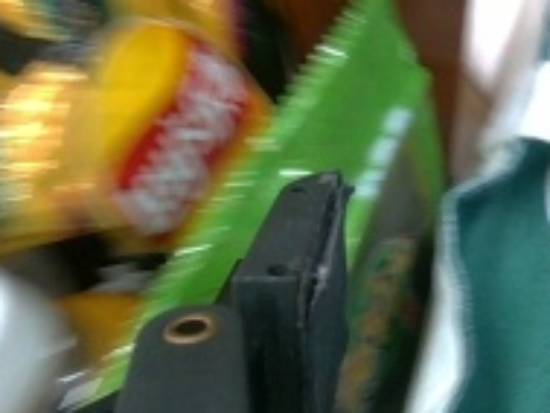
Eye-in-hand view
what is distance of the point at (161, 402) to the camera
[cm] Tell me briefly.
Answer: That's 6.2 centimetres.
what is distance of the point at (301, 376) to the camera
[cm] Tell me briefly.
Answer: That's 7.6 centimetres.
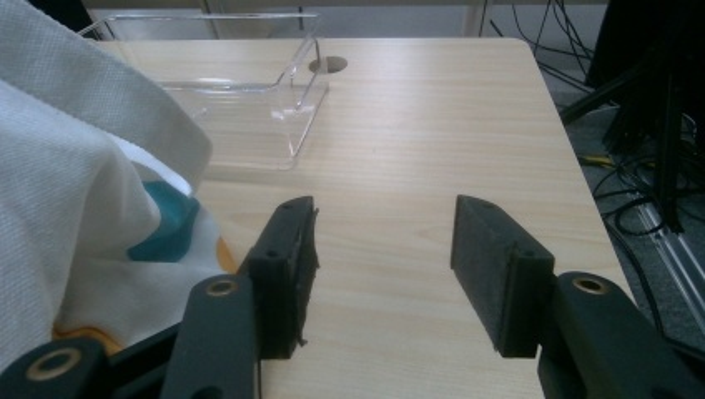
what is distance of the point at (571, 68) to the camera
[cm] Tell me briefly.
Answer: That's 162.6 centimetres.
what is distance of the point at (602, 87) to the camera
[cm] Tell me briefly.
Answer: That's 113.3 centimetres.
